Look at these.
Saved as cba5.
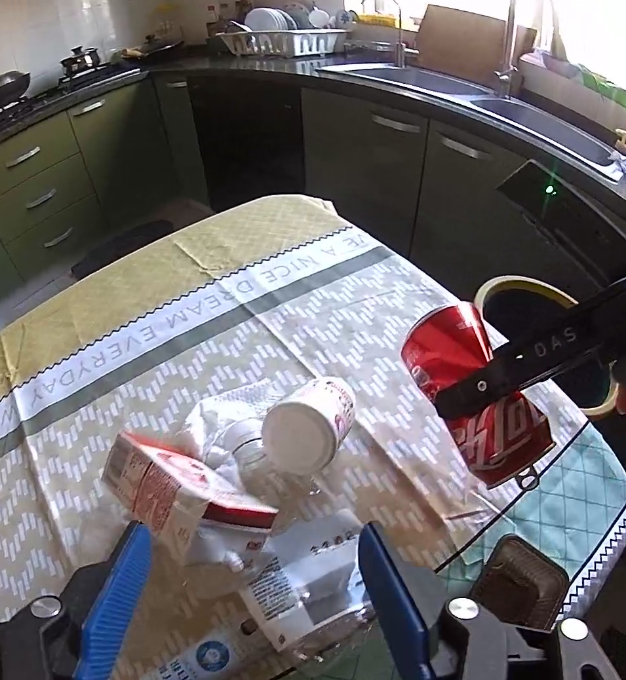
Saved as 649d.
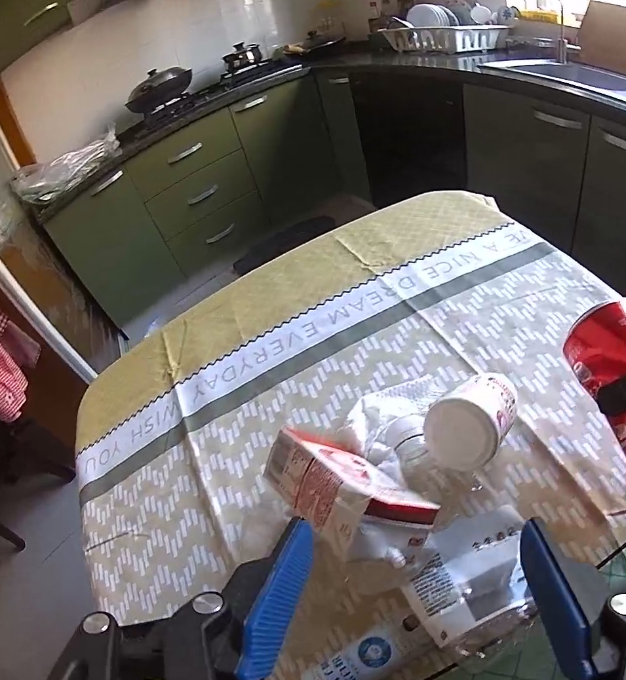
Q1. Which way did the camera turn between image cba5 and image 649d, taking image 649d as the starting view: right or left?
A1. right

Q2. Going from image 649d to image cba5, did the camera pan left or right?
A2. right

